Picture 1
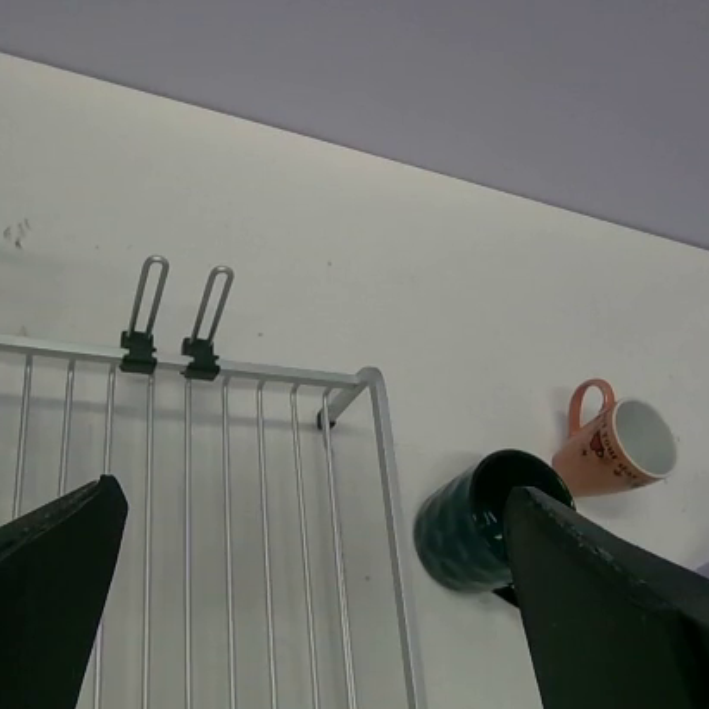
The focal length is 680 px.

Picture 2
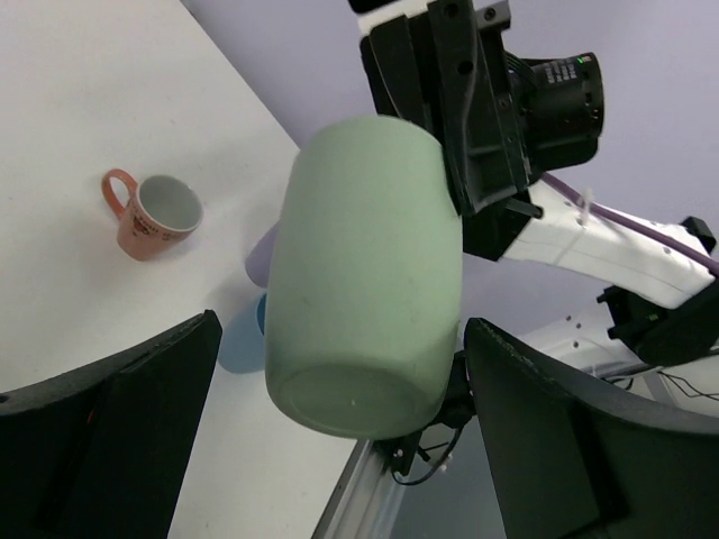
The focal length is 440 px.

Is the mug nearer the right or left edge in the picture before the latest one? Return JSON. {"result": "right"}
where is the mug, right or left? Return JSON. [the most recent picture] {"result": "left"}
